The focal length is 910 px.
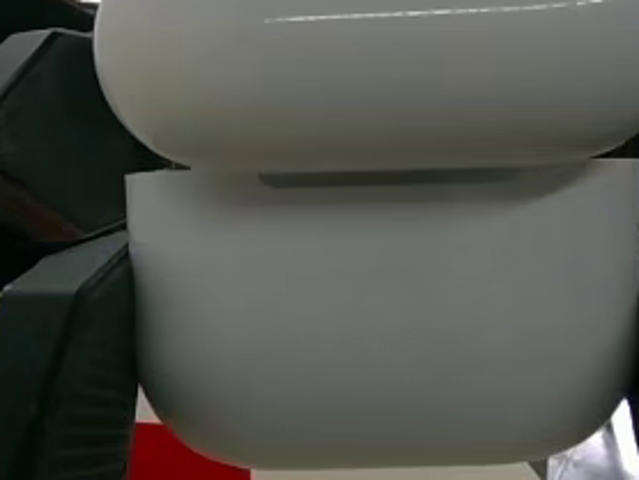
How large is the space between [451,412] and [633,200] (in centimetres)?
2.8

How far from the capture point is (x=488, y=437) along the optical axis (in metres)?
0.087

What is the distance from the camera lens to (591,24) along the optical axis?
7.5 cm

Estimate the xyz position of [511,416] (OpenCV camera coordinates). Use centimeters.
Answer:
(1.8, 1.7, 8.6)

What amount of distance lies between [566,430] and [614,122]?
0.030 metres

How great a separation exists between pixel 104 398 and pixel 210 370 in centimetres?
1.1

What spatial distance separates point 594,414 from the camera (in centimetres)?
8.7

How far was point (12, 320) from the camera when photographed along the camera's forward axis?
0.076 metres

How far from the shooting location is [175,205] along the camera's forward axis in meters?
0.087

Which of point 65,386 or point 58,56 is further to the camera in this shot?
point 58,56

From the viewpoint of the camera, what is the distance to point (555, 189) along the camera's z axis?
8.5cm

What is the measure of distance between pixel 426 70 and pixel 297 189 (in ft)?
0.060

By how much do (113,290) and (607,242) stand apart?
4.7 centimetres

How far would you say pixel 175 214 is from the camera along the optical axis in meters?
0.087

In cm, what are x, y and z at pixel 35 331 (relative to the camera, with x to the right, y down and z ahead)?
(-2.3, 0.7, 7.4)

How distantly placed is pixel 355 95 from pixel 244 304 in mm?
23

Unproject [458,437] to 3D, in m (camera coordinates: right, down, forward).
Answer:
(0.013, 0.019, 0.087)

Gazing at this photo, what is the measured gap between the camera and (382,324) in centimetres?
8.5

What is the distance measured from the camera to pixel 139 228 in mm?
90

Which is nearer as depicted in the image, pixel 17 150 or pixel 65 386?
pixel 65 386
